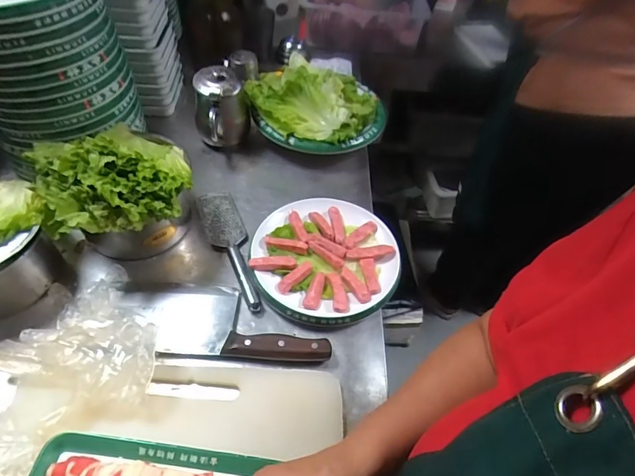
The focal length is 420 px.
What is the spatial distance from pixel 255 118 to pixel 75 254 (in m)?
0.39

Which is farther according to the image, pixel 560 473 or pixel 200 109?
pixel 200 109

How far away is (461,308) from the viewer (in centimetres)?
153.8

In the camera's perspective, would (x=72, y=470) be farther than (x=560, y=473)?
Yes

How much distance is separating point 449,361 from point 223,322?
0.27 meters

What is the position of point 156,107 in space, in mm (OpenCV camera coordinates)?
(-321, -260, 827)

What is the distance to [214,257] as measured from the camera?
1.936 ft

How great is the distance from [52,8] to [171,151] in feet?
0.68

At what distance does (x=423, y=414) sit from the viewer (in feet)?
1.13

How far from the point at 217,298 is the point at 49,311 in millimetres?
210

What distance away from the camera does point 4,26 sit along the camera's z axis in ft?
1.60

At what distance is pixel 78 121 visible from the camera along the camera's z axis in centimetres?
58.5

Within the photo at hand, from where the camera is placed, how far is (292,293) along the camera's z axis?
1.755 ft

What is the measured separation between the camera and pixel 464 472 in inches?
9.03

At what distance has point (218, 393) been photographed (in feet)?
1.52

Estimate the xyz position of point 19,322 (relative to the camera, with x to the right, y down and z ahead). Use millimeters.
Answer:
(-368, 104, 513)

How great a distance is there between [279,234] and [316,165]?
0.20 metres

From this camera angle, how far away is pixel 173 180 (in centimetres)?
51.1

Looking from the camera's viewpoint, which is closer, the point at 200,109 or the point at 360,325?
the point at 360,325

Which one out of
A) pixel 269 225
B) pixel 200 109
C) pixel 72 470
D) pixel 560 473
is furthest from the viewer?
pixel 200 109

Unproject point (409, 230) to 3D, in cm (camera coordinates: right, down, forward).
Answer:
(37.0, -3.0, 166.4)

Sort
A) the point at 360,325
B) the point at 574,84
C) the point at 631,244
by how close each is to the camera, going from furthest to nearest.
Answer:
the point at 574,84, the point at 360,325, the point at 631,244

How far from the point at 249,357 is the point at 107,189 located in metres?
0.26
